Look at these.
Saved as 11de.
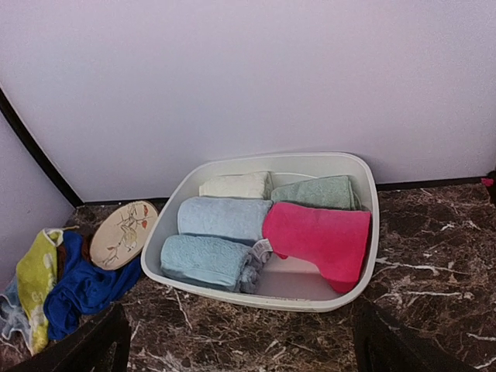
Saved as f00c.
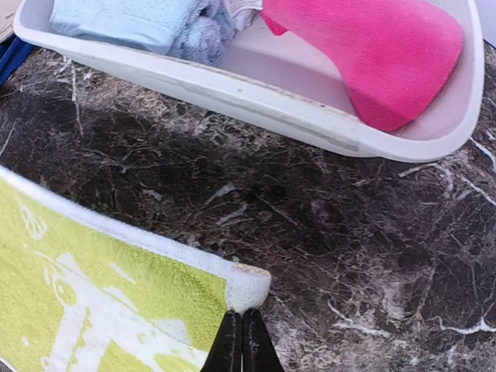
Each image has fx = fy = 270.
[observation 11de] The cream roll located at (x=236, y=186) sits 49 cm from the camera.
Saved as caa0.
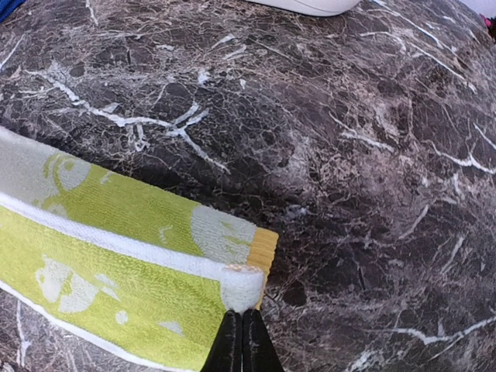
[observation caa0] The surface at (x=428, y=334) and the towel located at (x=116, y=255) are 24 cm apart.
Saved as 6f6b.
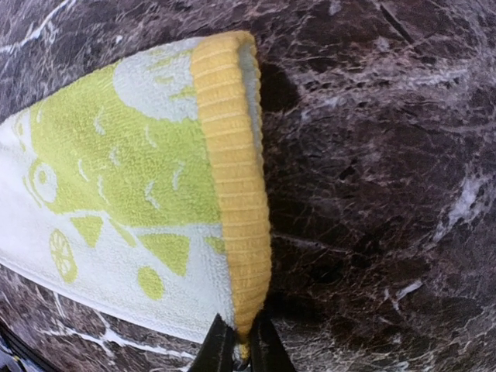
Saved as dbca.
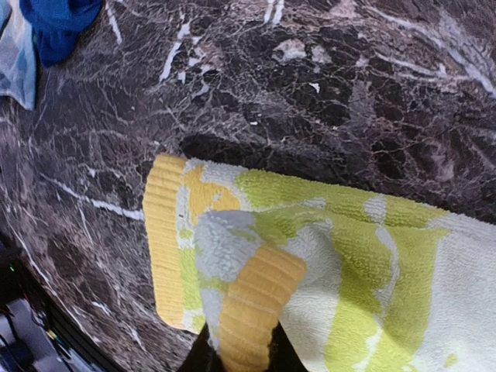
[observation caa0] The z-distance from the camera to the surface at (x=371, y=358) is 15 cm.
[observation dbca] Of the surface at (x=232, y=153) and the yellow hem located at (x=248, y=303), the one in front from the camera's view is the yellow hem located at (x=248, y=303).
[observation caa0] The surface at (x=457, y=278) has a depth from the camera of 17 cm.
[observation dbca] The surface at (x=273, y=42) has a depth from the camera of 12 cm.
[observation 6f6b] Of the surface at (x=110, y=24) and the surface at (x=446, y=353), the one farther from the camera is the surface at (x=110, y=24).
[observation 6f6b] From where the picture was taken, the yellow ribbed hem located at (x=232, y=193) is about 8 cm away.
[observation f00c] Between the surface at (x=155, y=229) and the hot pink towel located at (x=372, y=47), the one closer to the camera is the hot pink towel located at (x=372, y=47).
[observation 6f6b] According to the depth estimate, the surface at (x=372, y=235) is 8 cm from the camera.
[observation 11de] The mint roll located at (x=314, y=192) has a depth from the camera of 42 cm.
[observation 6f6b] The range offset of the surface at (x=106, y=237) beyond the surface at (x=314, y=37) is 4 cm.
